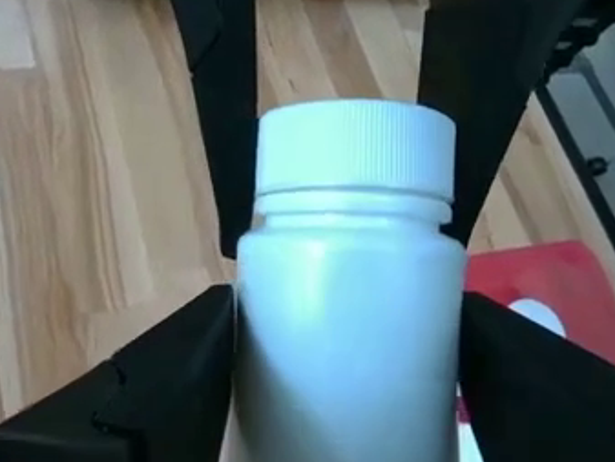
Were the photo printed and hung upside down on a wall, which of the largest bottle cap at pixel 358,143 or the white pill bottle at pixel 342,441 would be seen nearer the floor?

The largest bottle cap

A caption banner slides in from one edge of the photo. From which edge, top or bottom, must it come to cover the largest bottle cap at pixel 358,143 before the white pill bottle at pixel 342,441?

Top

